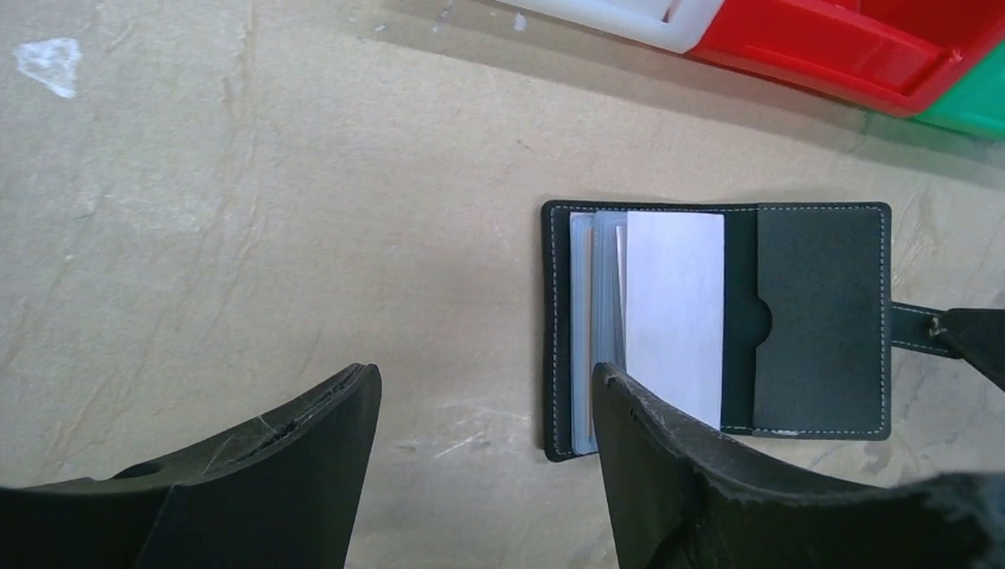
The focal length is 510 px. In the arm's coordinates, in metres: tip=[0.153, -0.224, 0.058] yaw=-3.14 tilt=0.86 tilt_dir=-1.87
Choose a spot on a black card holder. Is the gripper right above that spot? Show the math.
Black card holder: pixel (807, 323)
Spot straight below the gripper: (447, 352)
Offset right in the picture ~ 0.151 m
Offset up in the picture ~ 0.010 m
Picture right, in the arm's axes = (cos(yaw), sin(yaw)) = (cos(-3.14), sin(-3.14)) = (-1.000, -0.002)
Picture up, in the arm's axes = (-sin(yaw), cos(yaw)) = (0.002, -1.000)
Move = offset right * picture right + offset up * picture up = 0.151 * (-1.000, -0.002) + 0.010 * (0.002, -1.000) = (-0.151, -0.010) m
Goal = tip + move = (0.153, -0.224) + (-0.151, -0.010) = (0.002, -0.234) m
Distance to move = sqrt((-0.151)**2 + (-0.010)**2) = 0.151 m
Lined up (within 0.02 m)? 0.151 >= 0.02, so no
